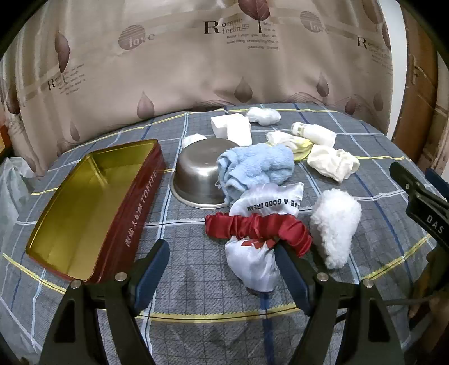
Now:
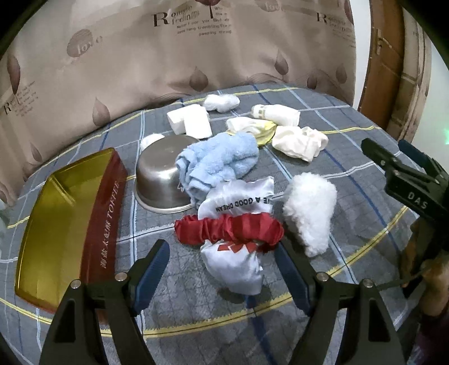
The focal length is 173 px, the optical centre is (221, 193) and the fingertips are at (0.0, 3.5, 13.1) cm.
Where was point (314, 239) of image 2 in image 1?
[336, 251]
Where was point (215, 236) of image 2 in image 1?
[242, 233]
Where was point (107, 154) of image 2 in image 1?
[149, 144]
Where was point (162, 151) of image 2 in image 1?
[205, 150]
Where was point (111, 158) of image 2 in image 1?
[153, 149]
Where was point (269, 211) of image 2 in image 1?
[295, 214]
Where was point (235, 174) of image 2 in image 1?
[270, 181]
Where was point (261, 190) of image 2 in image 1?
[291, 193]
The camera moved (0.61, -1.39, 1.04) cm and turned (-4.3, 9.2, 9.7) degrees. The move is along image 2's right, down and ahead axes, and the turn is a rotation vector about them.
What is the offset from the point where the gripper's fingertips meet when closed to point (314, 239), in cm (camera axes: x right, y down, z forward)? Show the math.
In image 1: (336, 251)
Lens distortion: noticeable, but triangulation still works here
Corrected for the turn = (336, 251) rotated by (4.3, -9.2, -9.7) degrees = (304, 217)
Disparity in y = 217 − 239 = -22 px
Pixels from centre = 217 − 193 = 24 px
Depth = (focal length × move down − pixels from centre × move ahead) ÷ disparity = (173 × (-1.39) − 24 × 1.04) ÷ (-22) = (-240.47 − 24.96) ÷ (-22) = -265.43 ÷ (-22) = 12.1 cm
Right of the camera ≈ 7.5 cm
Down from the camera ≈ 3.7 cm
Offset = (right, down, depth) − fingertips = (7.5, 3.7, 12.1) − (0.0, 3.5, 13.1) = (7.5, 0.2, -1.0) cm
Would the fingertips close on that exact spot? no
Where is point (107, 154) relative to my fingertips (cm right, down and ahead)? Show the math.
In image 1: (149, 144)
Lens distortion: too large to triangulate
Estimated depth ≈ 21.9 cm
Right of the camera ≈ -17.7 cm
Down from the camera ≈ -6.1 cm
Offset = (right, down, depth) − fingertips = (-17.7, -6.1, 21.9) − (0.0, 3.5, 13.1) = (-17.7, -9.6, 8.8) cm
Would the fingertips close on that exact spot? no
